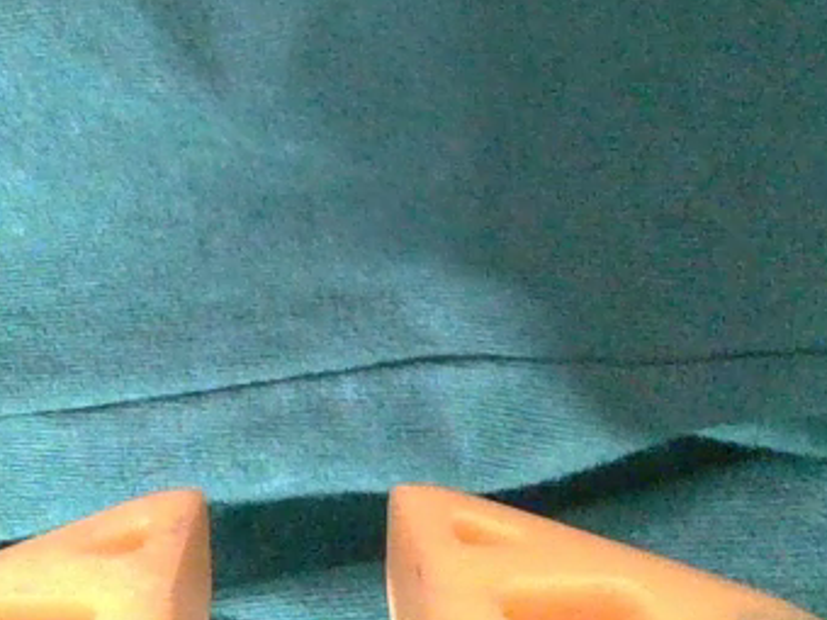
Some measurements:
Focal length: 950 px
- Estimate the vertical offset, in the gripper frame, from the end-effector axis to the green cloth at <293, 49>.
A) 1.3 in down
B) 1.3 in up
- B
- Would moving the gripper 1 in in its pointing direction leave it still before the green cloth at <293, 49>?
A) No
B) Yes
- B
